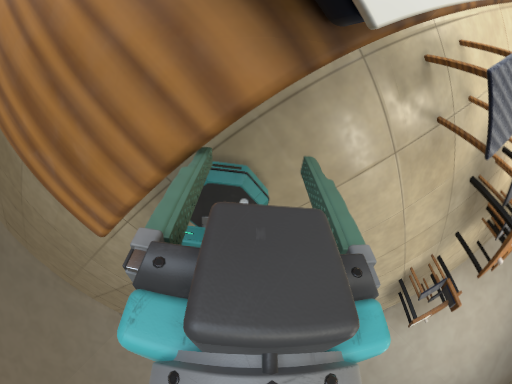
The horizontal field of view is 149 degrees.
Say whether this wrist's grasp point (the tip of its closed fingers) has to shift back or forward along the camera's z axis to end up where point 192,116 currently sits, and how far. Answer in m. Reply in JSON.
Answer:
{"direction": "back", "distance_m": 0.045}

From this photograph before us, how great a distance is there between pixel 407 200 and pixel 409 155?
1.405 ft

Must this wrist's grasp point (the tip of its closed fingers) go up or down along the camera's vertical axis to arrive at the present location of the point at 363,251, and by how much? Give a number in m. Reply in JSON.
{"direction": "down", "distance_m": 0.055}

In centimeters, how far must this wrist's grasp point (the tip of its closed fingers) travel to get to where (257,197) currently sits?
79.2

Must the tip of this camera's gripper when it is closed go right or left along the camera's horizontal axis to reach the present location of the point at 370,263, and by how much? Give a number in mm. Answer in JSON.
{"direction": "right", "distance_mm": 50}

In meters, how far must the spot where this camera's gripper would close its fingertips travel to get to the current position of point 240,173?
0.746

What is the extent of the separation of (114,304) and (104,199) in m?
4.337

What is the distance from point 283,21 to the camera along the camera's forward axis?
8.5cm

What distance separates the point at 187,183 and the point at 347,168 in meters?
1.090

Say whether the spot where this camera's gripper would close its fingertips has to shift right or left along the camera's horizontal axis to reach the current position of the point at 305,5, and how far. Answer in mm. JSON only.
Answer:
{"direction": "right", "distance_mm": 28}

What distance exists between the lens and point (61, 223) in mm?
1307

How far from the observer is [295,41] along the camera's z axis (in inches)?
3.67

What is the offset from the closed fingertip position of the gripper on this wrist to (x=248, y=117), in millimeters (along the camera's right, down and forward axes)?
(-36, -313, 692)

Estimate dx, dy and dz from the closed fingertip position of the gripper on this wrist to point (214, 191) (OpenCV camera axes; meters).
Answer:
(-0.196, 0.025, 0.746)

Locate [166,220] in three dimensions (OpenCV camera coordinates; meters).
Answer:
(-0.042, 0.013, 0.085)

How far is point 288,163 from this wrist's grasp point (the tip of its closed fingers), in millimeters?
873

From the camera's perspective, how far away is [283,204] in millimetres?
1188

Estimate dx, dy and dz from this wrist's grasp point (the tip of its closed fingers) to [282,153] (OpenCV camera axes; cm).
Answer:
(13.3, -16.7, 81.1)

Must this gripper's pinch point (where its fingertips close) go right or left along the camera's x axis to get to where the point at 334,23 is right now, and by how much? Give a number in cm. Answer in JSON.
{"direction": "right", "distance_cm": 4.5}

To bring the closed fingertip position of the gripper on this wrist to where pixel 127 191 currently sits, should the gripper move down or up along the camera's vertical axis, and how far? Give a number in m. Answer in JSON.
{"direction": "down", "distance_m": 0.027}
